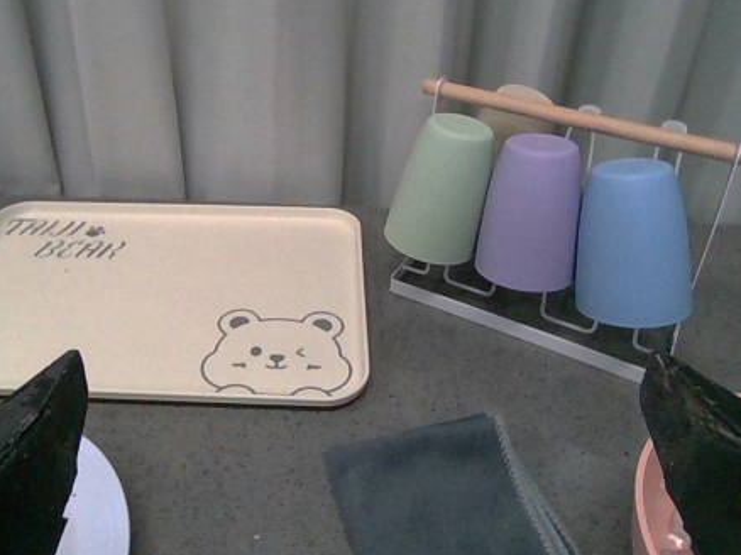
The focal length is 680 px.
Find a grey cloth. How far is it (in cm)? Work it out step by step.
Pixel: (454, 533)
Edge pixels: (352, 549), (547, 504)
Apparent span = √((547 - 352)² + (549 - 504)²) = 200 px
Actual span ≈ 12.1 cm
Distance from the camera = focal length · actual span / apparent span = 680 · 12.1 / 200 = 41.1 cm
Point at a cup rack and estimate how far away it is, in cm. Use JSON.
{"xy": [454, 288], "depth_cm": 59.5}
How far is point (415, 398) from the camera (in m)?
0.492
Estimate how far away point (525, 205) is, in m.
0.494
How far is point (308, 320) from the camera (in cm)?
56.6
